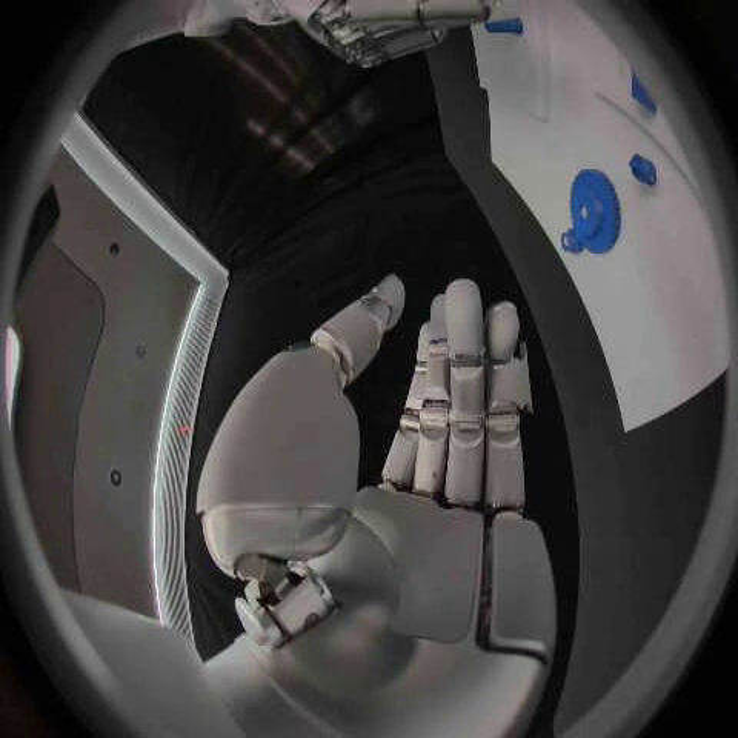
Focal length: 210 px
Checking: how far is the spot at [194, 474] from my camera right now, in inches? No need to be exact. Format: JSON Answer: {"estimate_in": 42}
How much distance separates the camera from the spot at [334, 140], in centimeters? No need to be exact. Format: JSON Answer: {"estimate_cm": 89}
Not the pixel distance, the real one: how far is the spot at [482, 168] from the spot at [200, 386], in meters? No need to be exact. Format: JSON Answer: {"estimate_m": 1.74}
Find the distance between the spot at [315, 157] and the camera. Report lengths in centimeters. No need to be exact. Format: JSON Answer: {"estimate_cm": 95}
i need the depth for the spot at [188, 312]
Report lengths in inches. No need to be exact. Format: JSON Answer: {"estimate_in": 43}
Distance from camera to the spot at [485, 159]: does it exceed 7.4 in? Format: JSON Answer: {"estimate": true}
